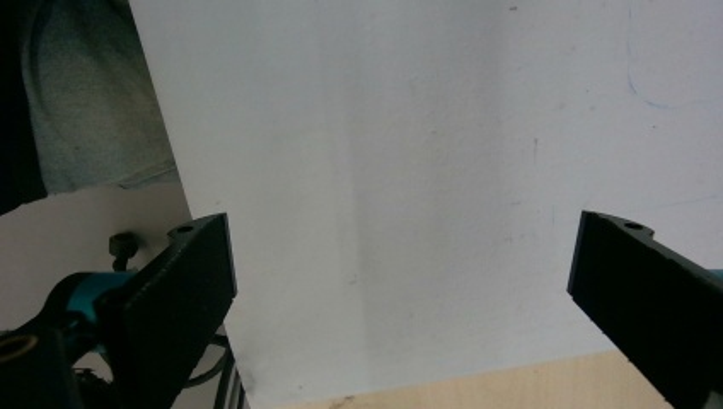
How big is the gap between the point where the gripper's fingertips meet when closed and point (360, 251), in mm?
148

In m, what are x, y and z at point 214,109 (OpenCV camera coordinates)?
(-0.089, -0.057, 0.224)

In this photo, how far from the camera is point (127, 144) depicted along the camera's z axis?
12.19 inches

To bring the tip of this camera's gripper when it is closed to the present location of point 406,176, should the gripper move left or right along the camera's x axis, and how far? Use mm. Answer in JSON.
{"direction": "right", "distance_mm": 21}

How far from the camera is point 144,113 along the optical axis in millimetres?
303

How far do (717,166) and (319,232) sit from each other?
0.938ft

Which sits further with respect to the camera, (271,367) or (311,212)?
(271,367)

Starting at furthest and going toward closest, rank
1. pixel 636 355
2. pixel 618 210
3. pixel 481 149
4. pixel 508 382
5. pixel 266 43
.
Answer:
pixel 508 382 > pixel 618 210 > pixel 481 149 > pixel 266 43 > pixel 636 355

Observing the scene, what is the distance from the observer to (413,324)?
0.913 ft

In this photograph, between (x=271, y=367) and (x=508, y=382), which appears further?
(x=508, y=382)

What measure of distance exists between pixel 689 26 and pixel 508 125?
127 millimetres

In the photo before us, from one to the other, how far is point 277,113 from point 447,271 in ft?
0.525

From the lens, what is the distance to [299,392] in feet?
0.943

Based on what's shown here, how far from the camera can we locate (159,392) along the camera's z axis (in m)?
0.064

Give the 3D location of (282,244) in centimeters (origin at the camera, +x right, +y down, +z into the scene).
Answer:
(-5.3, 2.7, 25.2)

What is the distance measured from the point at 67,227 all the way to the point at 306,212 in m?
0.872

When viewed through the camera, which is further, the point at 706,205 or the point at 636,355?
the point at 706,205

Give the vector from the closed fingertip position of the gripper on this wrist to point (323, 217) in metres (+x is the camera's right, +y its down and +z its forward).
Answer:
(-0.034, 0.002, 0.136)

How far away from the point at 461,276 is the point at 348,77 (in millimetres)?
160

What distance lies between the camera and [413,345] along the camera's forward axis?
283mm

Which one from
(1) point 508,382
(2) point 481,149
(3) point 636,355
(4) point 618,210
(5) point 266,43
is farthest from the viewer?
(1) point 508,382

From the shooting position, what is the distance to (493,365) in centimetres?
29.4

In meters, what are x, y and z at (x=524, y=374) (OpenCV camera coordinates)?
(0.137, 0.143, 0.310)

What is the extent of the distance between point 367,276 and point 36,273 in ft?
3.225

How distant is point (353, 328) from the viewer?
275 mm

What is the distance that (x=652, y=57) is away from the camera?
237mm

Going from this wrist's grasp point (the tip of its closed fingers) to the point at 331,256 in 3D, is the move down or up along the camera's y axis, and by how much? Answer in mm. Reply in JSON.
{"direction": "down", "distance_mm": 30}
